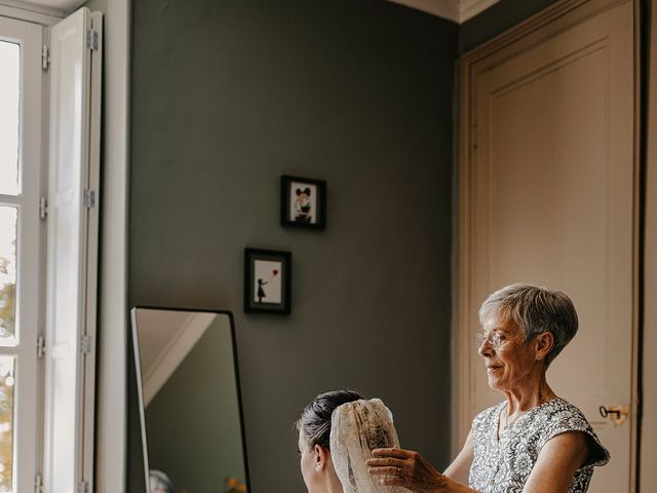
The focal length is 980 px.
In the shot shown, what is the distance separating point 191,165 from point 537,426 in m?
1.93

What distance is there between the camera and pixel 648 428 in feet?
11.8

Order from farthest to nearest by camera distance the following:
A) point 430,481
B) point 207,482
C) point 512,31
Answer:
point 512,31, point 207,482, point 430,481

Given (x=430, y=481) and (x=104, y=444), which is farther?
(x=104, y=444)

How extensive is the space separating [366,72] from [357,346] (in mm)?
1262

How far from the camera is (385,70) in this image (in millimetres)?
4582

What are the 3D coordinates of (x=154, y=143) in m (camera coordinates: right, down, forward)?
(-0.70, -0.41, 3.93)

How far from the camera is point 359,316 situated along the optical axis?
4.39m

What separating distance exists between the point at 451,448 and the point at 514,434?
189 cm

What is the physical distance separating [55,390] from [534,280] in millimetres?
2050

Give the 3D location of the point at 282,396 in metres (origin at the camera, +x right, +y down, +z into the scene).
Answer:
(-0.19, 0.64, 4.14)

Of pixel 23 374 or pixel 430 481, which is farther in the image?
pixel 23 374

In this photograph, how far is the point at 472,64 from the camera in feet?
15.4

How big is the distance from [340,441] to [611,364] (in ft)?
5.89

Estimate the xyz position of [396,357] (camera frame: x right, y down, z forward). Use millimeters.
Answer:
(312, 509, 4473)

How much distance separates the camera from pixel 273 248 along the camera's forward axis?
13.7 ft

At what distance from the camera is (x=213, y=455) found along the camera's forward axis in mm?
3785

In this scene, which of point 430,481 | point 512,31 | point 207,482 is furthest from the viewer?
point 512,31

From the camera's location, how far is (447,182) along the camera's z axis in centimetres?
471

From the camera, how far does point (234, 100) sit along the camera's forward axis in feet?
13.6

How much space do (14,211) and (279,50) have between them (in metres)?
1.32

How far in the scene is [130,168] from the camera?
3.86 m

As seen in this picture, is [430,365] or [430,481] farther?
[430,365]
